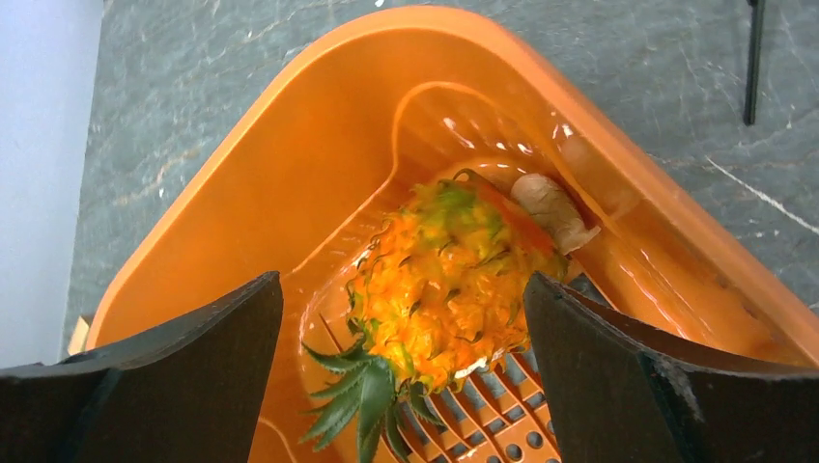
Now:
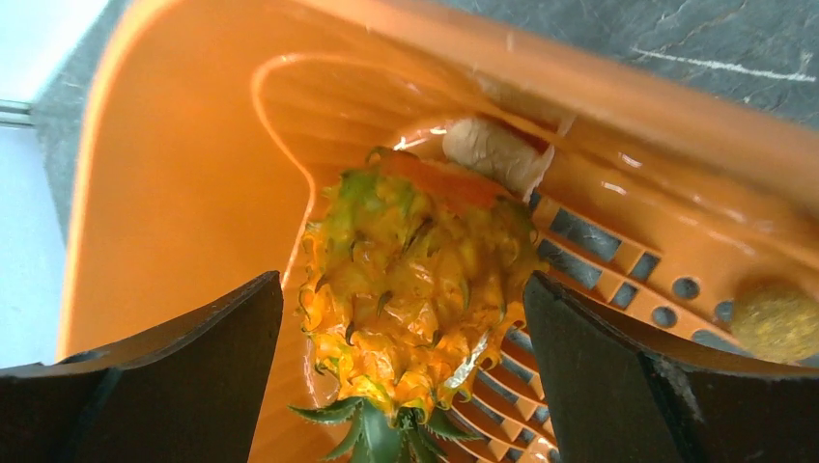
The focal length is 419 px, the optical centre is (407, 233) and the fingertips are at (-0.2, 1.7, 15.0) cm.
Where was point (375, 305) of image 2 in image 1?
[443, 295]
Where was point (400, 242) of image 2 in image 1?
[479, 256]
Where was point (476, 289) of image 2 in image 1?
[519, 313]
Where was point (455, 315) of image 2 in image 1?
[494, 325]
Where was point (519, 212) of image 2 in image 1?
[562, 267]
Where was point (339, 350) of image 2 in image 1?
[388, 316]
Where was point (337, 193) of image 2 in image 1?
[432, 194]
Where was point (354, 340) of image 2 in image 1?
[413, 314]
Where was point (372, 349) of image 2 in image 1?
[419, 326]
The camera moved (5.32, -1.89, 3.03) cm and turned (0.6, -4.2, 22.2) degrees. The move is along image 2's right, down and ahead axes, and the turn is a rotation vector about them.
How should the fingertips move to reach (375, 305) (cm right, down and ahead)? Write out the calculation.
Match in image 1: (443, 295)
Lens distortion: small
Corrected for the turn = (443, 295) rotated by (-0.6, 4.2, -22.2) degrees = (495, 276)
Shift in x = 495 - 375 = 120 px
Pixels from centre = 495 - 407 = 88 px
Depth = (focal length * move right - pixels from centre * move ahead) / shift = (419 * 5.32 - 88 * 3.03) / 120 = (2229.08 - 266.64) / 120 = 1962.44 / 120 = 16.4 cm
Right of the camera = (x - centre x) * depth / focal length = (375 - 407) * 16.4 / 419 = -1.3 cm
Down from the camera = (y - centre y) * depth / focal length = (305 - 233) * 16.4 / 419 = 2.8 cm
Offset = (right, down, depth) - fingertips = (-1.3, 2.8, 16.4) - (-0.2, 1.7, 15.0) = (-1.1, 1.1, 1.4) cm
Between the fingers? maybe
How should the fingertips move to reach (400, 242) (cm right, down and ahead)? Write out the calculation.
Match in image 1: (479, 256)
Lens distortion: small
Corrected for the turn = (479, 256) rotated by (-0.6, 4.2, -22.2) degrees = (515, 225)
Shift in x = 515 - 400 = 115 px
Pixels from centre = 515 - 407 = 108 px
Depth = (focal length * move right - pixels from centre * move ahead) / shift = (419 * 5.32 - 108 * 3.03) / 115 = (2229.08 - 327.24) / 115 = 1901.84 / 115 = 16.5 cm
Right of the camera = (x - centre x) * depth / focal length = (400 - 407) * 16.5 / 419 = -0.3 cm
Down from the camera = (y - centre y) * depth / focal length = (242 - 233) * 16.5 / 419 = 0.4 cm
Offset = (right, down, depth) - fingertips = (-0.3, 0.4, 16.5) - (-0.2, 1.7, 15.0) = (-0.1, -1.3, 1.5) cm
Between the fingers? no
